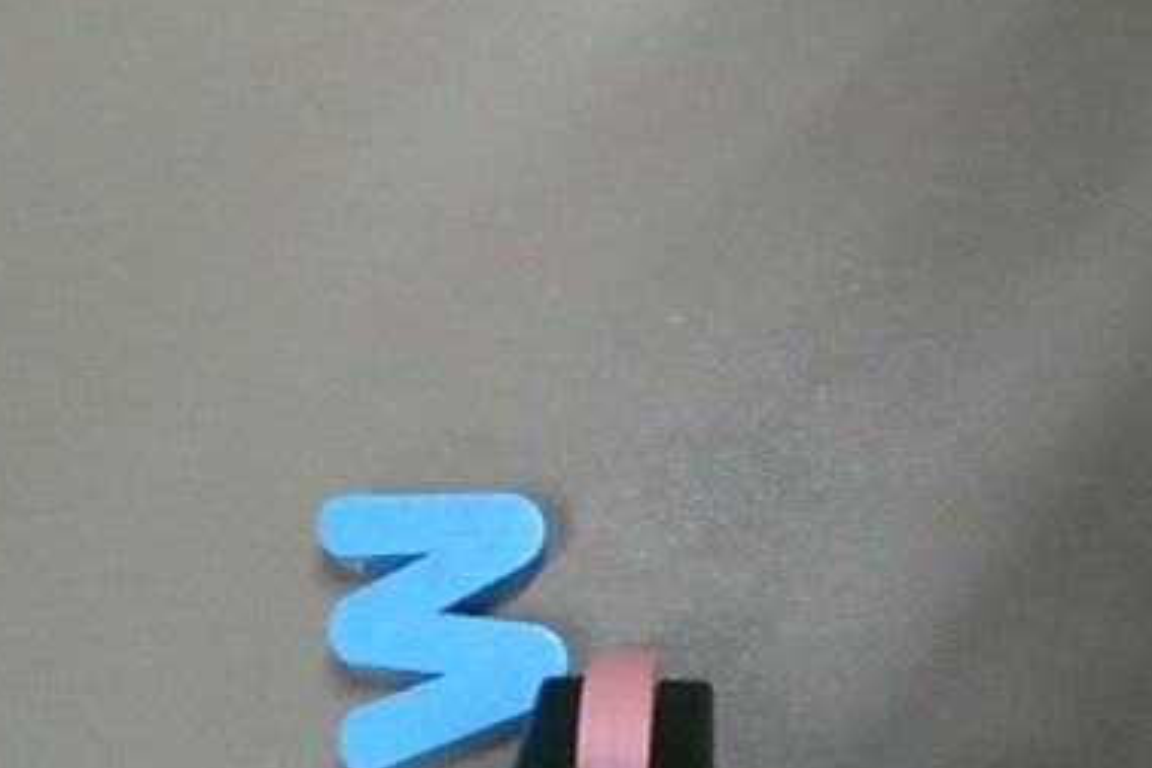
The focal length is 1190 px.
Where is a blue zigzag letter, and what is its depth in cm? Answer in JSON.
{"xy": [449, 556], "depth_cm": 16.4}
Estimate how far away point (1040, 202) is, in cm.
20.6
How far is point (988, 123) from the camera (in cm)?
21.2
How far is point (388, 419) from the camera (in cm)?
18.0
